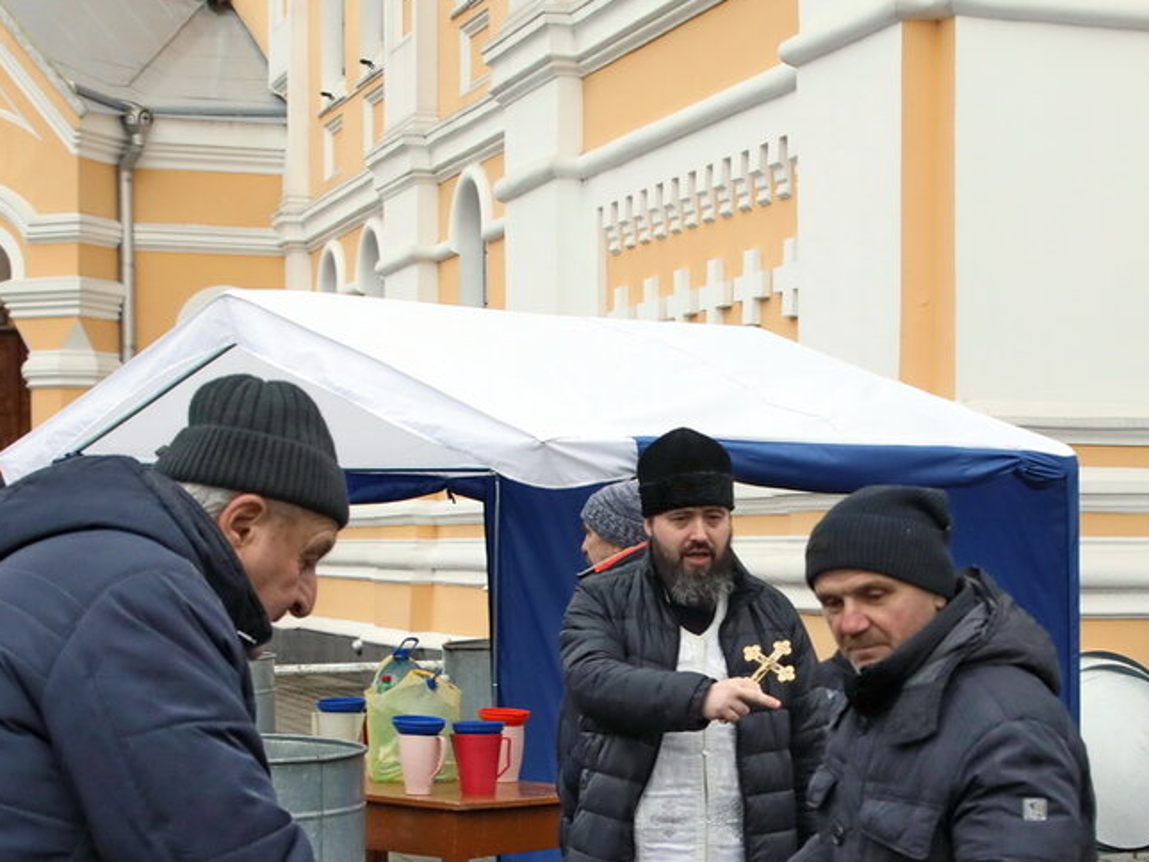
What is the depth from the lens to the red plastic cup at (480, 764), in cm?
771.1
